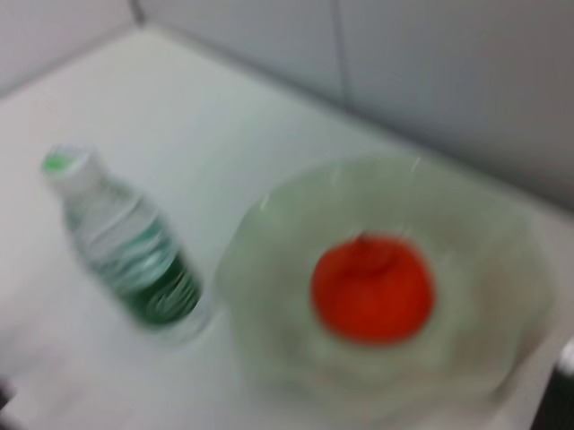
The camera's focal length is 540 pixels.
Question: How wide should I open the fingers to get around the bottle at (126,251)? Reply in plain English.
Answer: The bottle at (126,251) is approximately 5.8 centimeters in width.

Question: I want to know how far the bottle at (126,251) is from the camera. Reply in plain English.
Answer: The distance between the lens and the bottle at (126,251) is 33.9 centimeters.

